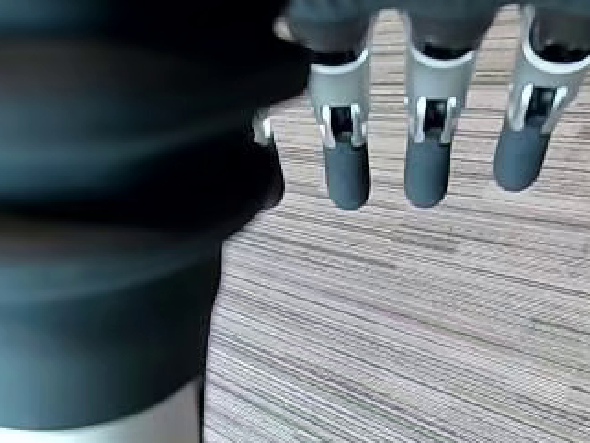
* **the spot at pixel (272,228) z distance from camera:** 106.2 cm
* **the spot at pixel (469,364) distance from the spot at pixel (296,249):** 38.6 cm
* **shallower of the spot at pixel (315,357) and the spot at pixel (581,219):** the spot at pixel (581,219)
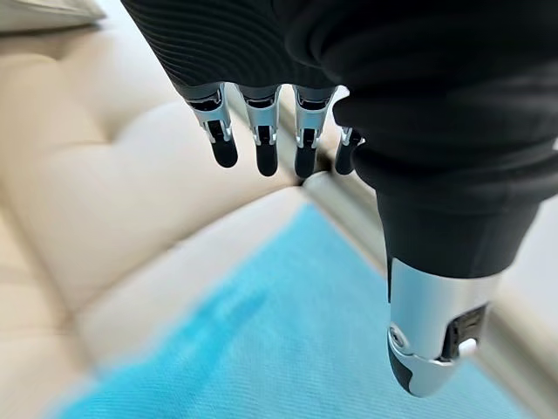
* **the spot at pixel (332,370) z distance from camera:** 27.0 cm
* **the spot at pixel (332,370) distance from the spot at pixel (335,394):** 2.0 cm
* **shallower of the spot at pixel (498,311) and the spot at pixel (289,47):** the spot at pixel (289,47)
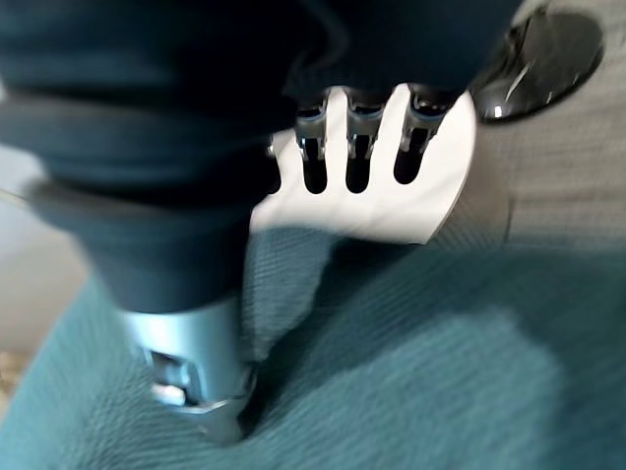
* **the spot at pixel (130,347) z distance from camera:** 16.5 cm
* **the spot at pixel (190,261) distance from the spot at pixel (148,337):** 3.1 cm
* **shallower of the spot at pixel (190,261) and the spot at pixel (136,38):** the spot at pixel (136,38)
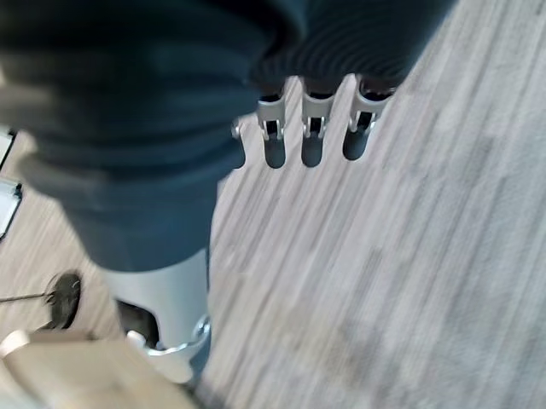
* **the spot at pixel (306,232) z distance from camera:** 82.1 cm
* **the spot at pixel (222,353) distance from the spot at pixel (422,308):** 64.1 cm
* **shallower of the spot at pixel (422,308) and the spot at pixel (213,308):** the spot at pixel (422,308)
